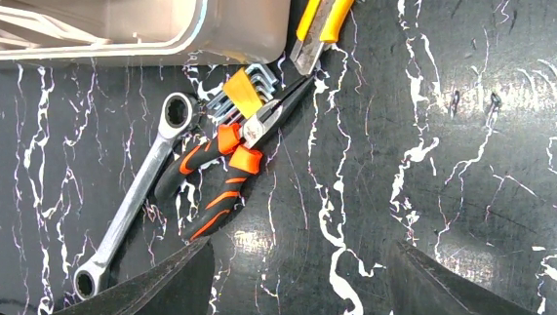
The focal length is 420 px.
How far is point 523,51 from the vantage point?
0.230 metres

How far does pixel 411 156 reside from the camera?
26.1 cm

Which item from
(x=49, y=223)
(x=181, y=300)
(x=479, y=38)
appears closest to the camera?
(x=181, y=300)

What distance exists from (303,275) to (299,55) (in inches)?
6.05

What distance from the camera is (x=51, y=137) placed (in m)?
0.449

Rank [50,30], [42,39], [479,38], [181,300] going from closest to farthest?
[181,300]
[479,38]
[50,30]
[42,39]

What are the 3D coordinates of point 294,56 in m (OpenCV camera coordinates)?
(0.011, -0.068, 0.289)

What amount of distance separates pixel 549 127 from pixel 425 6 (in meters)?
0.101

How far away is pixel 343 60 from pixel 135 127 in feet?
0.661

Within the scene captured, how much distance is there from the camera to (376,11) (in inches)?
10.76

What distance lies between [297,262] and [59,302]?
0.965ft

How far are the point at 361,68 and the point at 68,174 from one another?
0.316m

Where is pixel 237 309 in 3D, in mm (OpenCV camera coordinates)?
(-32, 121, 330)

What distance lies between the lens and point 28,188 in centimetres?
47.1

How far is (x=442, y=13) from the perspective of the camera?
9.93 inches

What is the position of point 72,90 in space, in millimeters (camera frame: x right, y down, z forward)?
(-200, -65, 430)

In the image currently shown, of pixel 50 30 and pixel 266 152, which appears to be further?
pixel 266 152

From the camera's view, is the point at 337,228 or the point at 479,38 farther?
the point at 337,228

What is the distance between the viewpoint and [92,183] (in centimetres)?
41.7

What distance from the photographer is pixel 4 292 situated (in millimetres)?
502

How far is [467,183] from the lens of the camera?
244mm

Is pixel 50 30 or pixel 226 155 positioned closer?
pixel 50 30

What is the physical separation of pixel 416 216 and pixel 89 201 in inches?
12.37
